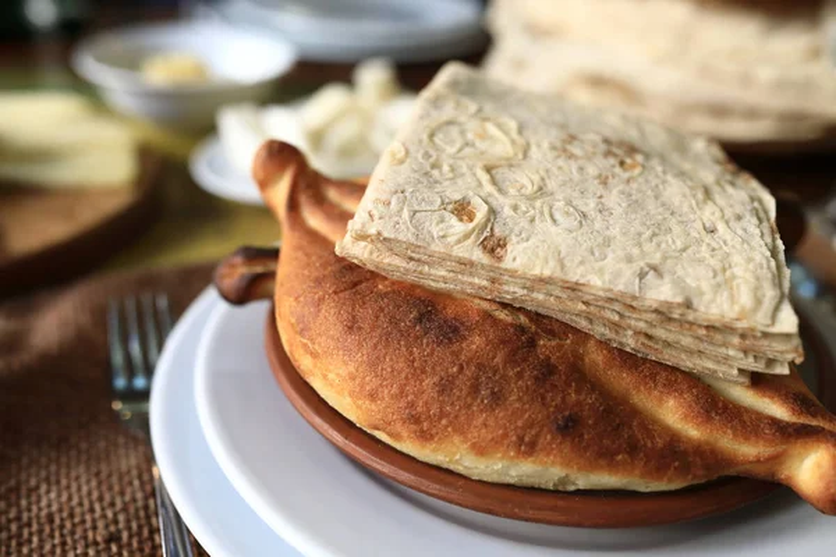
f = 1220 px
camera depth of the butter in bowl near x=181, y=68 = 28.9 inches
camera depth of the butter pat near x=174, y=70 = 28.9 inches
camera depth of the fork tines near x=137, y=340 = 19.4 inches
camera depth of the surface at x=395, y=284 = 15.3 inches
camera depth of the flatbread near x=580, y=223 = 14.9 inches
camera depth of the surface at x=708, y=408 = 14.5 inches
